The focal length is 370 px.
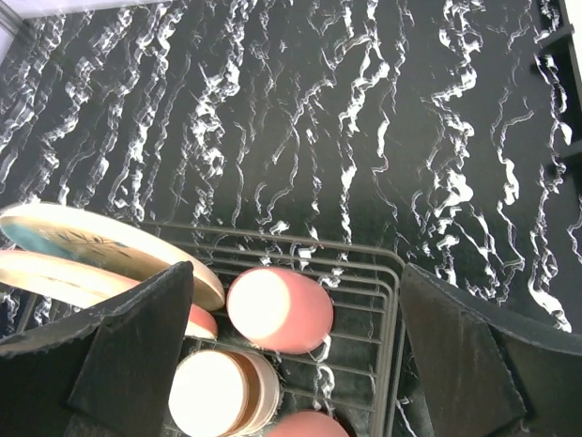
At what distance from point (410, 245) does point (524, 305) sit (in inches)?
4.74

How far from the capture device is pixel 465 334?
0.088 meters

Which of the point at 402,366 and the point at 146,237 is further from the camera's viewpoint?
the point at 402,366

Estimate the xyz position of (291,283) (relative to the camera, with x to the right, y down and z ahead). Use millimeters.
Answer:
(0, 51, 288)

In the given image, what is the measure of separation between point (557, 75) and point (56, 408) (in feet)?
1.770

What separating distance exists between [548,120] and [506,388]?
0.440 meters

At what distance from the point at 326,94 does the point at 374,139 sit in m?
0.099

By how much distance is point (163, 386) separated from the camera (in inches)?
4.66

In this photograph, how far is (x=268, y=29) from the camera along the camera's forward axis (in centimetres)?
57.1

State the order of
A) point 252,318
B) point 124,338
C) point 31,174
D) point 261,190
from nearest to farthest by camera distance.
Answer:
point 124,338 < point 252,318 < point 261,190 < point 31,174

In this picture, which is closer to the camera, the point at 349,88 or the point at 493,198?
the point at 493,198

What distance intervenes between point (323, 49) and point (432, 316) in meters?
0.499

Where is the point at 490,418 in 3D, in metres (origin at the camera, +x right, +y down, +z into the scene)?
(0.043, 0.043, 0.077)

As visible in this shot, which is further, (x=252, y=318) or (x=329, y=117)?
(x=329, y=117)

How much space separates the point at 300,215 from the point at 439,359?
0.343m

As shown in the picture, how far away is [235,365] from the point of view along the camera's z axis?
0.971 feet

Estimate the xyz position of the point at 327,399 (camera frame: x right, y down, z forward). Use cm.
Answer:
(3.6, 18.0, 36.0)

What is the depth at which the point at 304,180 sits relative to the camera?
0.459m

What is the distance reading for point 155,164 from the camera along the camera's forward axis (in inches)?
20.96

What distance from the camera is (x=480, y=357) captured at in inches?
3.18

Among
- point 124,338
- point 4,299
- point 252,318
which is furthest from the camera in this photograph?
point 4,299

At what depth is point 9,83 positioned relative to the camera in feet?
2.300

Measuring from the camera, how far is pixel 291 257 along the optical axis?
1.393 feet
